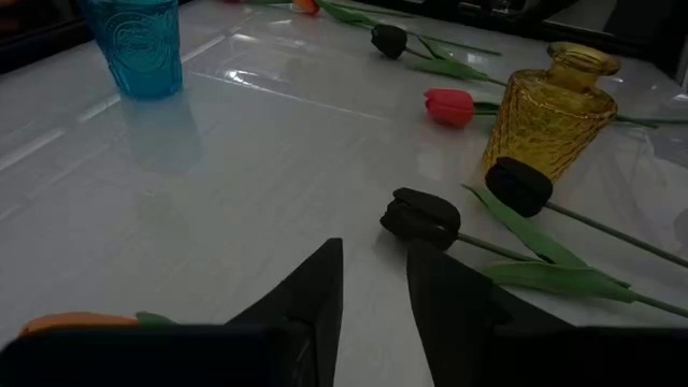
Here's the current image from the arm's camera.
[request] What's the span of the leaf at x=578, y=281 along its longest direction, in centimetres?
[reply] 8.1
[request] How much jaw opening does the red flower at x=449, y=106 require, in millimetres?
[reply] 44
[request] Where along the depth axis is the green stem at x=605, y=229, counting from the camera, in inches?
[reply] 9.6
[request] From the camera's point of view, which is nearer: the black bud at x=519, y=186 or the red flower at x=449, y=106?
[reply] black bud
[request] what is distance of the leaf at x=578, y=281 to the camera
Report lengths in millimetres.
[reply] 201
